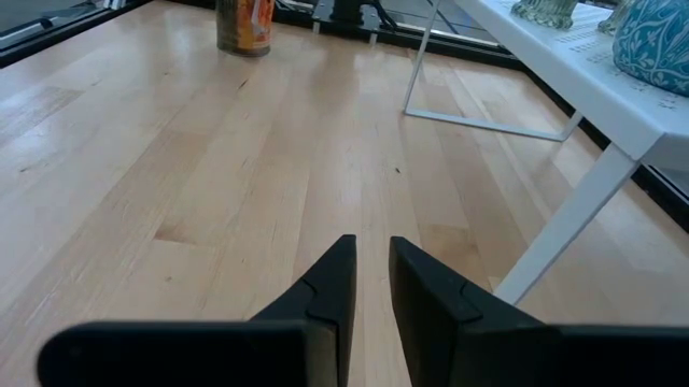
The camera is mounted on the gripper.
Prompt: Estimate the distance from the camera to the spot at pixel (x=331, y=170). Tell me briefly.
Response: 32.3 centimetres, roughly.

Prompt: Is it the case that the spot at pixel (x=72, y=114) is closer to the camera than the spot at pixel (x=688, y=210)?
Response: Yes

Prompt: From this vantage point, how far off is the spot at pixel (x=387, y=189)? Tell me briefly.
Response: Approximately 31.6 centimetres.

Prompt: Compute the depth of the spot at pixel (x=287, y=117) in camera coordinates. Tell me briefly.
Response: Roughly 38.3 centimetres from the viewpoint.

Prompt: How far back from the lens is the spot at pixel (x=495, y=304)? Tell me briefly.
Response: That's 6.5 centimetres.

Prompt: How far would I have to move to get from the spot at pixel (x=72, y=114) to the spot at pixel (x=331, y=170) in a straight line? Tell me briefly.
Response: About 24.2 centimetres.

